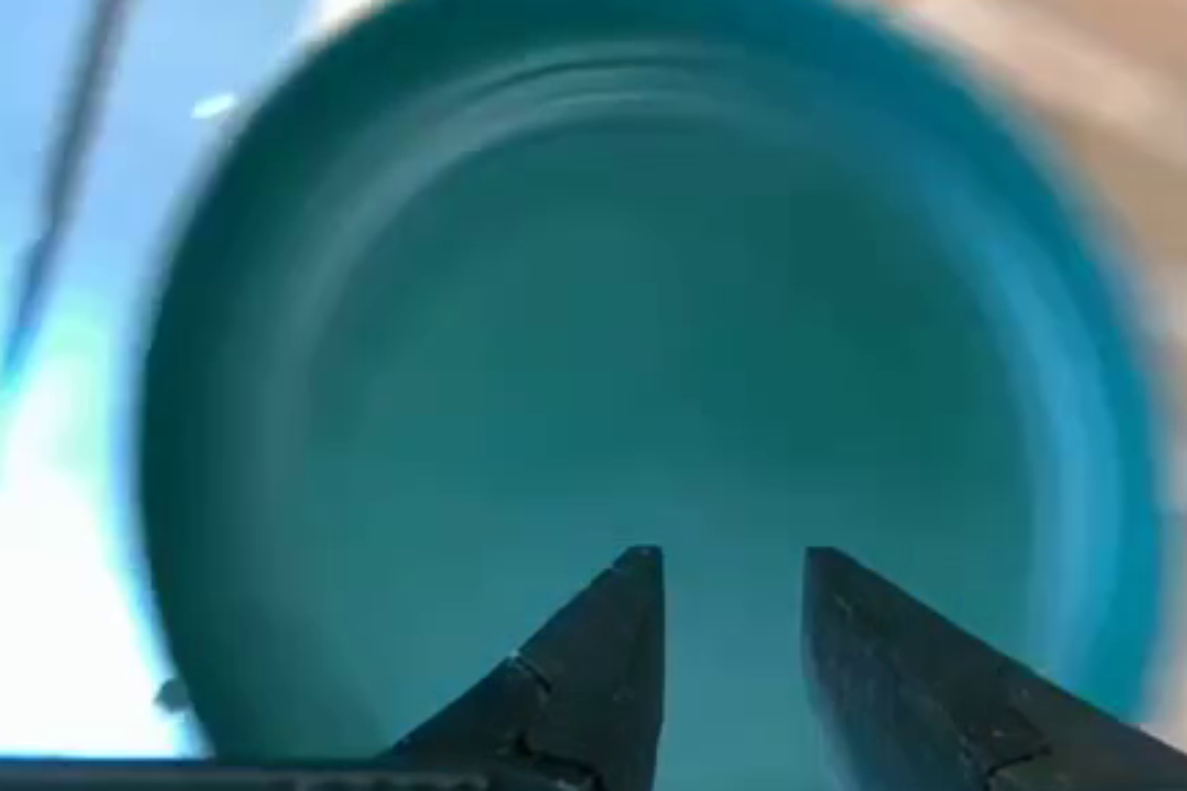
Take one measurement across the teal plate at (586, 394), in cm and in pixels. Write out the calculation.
Actual size ~ 21.5 cm
Edges: (173, 247), (1157, 597)
Apparent size = sqrt((1157 - 173)**2 + (597 - 247)**2) = 1044 px
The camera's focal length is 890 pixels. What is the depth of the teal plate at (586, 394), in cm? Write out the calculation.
Distance = focal length * actual size / apparent size = 890 * 21.5 / 1044 = 18.3 cm
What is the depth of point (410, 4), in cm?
16.3
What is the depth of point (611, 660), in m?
0.074
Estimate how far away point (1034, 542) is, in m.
0.190
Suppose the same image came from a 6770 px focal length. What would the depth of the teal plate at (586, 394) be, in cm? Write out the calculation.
Distance = focal length * actual size / apparent size = 6770 * 21.5 / 1044 = 139.4 cm
